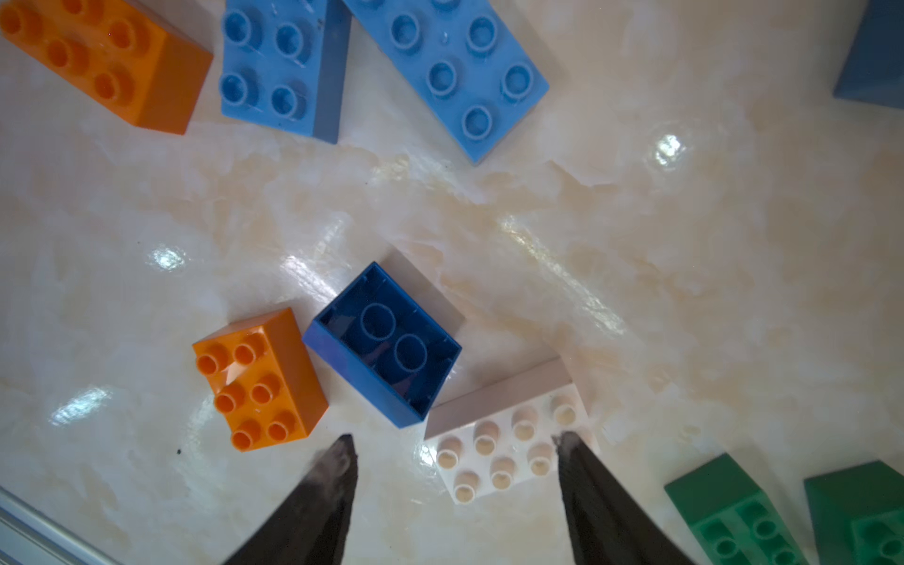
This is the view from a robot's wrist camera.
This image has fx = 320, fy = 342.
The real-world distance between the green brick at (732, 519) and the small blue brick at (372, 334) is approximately 160 mm.
